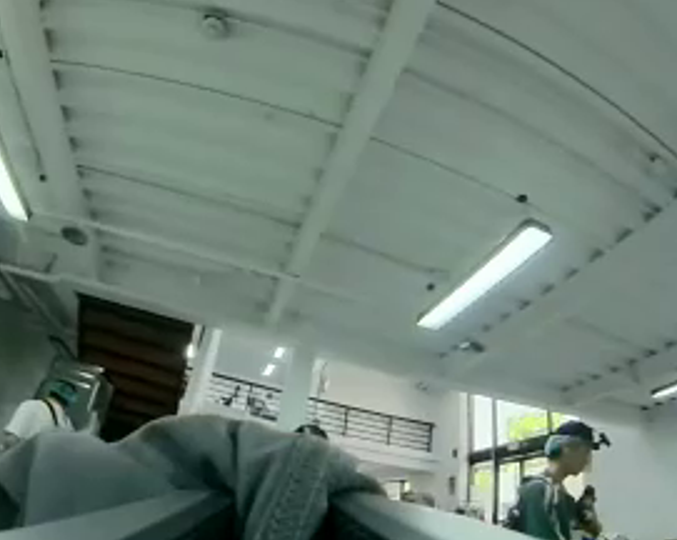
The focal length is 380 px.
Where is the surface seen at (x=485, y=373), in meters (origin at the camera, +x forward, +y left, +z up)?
(3.853, -1.595, -1.085)

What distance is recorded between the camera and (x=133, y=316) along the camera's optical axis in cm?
340.4

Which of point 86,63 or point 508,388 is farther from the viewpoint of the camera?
point 508,388

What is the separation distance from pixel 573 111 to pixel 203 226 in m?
2.284

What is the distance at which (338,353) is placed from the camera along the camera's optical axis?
340.0cm

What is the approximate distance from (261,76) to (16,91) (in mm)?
1438

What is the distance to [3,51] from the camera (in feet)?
4.505

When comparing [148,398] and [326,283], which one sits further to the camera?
[148,398]

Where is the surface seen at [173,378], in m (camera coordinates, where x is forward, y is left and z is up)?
(3.686, 1.766, -1.166)

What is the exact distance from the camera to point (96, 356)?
11.239 ft

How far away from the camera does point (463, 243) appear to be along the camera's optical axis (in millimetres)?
2417

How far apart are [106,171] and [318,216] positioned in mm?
1414

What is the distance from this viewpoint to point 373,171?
2.019m

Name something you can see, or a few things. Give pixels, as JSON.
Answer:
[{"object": "cloth", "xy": [158, 461]}]

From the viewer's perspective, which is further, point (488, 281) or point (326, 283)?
point (326, 283)

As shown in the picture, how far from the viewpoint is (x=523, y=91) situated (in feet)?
5.075

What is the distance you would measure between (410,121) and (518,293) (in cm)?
169.5

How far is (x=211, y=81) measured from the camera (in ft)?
5.349
